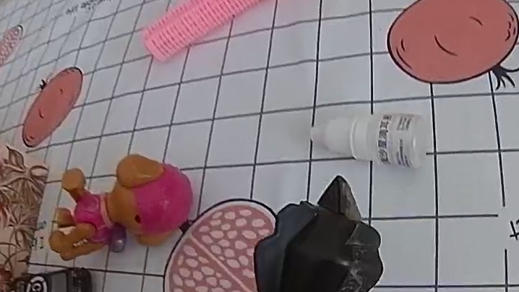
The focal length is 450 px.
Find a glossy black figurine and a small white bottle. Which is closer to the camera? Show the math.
Glossy black figurine: pixel (317, 264), depth ~ 10.8 cm
Small white bottle: pixel (382, 136), depth ~ 17.6 cm
Depths: 10.8 < 17.6
Closer: glossy black figurine
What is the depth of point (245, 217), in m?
0.214
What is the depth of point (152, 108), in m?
0.262
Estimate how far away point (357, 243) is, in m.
0.110
